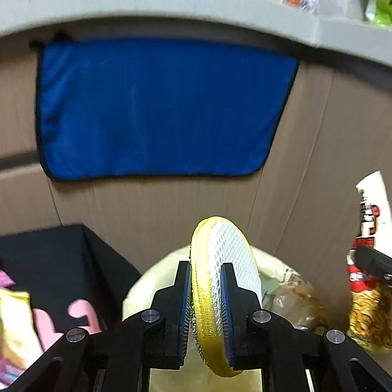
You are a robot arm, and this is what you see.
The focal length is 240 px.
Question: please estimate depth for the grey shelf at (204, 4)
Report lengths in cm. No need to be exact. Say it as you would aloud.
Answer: twenty-three centimetres

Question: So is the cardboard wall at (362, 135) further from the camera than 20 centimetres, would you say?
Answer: yes

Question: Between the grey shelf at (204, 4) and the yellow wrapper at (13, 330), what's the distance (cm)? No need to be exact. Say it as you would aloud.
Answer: forty-three centimetres

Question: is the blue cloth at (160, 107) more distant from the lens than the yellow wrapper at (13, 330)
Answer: yes

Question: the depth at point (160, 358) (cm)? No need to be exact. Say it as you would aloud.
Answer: six centimetres

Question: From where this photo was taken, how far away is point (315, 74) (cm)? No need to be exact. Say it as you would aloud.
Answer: thirty-four centimetres

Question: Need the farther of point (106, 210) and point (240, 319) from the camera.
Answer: point (106, 210)

